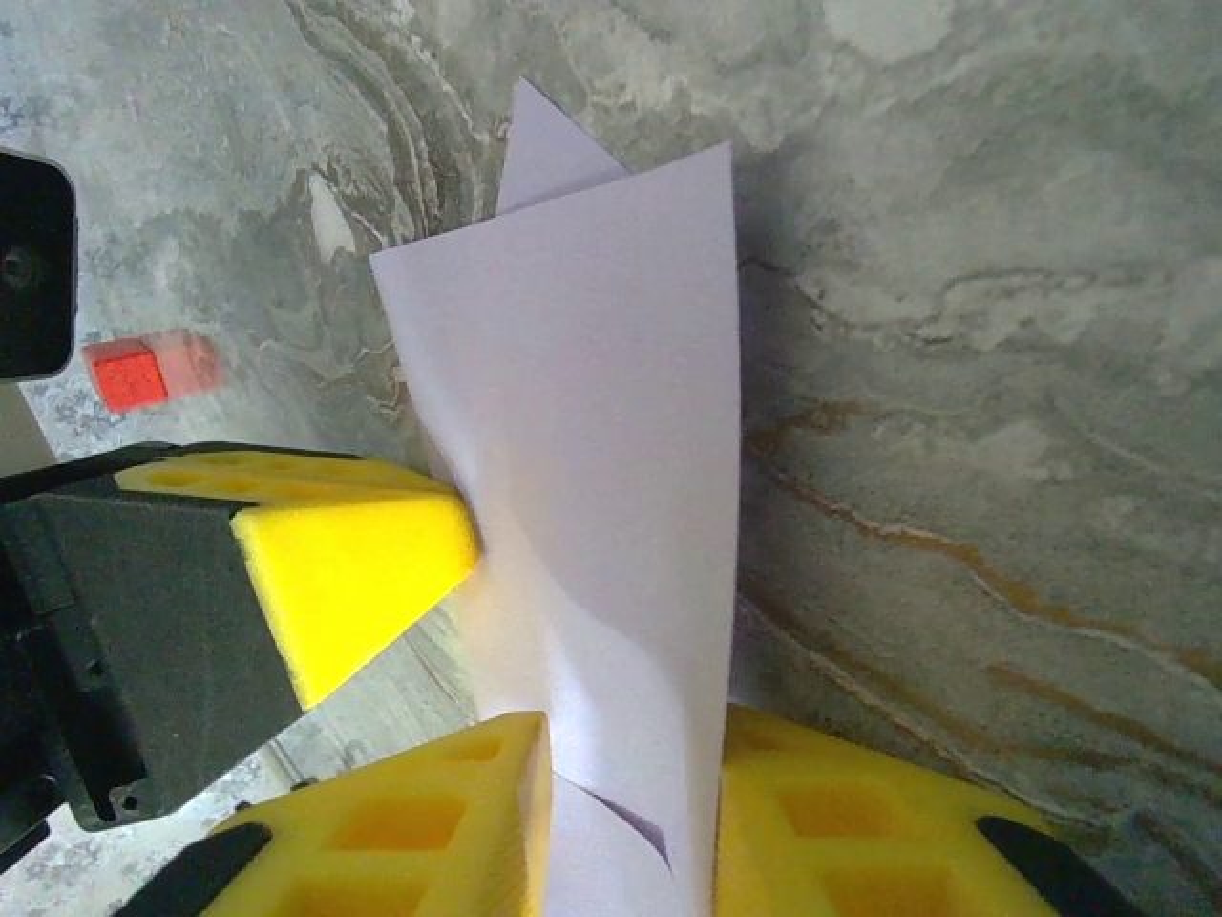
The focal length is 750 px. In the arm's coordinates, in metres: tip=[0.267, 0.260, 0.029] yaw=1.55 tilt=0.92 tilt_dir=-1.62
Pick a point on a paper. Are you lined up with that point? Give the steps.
Paper: pixel (566, 325)
Where the gripper would land if lowered vertically: (683, 705)
Offset right in the picture ≈ -0.022 m
Offset up in the picture ≈ 0.047 m
Picture right, in the arm's axes = (cos(yaw), sin(yaw)) = (cos(1.55), sin(1.55)) = (0.021, 1.000)
Picture up, in the arm's axes = (-sin(yaw), cos(yaw)) = (-1.000, 0.021)
Move = offset right * picture right + offset up * picture up = -0.022 * (0.021, 1.000) + 0.047 * (-1.000, 0.021) = (-0.047, -0.021) m
New position = tip + move = (0.267, 0.260) + (-0.047, -0.021) = (0.220, 0.239) m
Length of the move = sqrt((-0.047)^2 + (-0.021)^2) = 0.051 m
Lined up (within 0.02 m)? 0.051 >= 0.02, so no
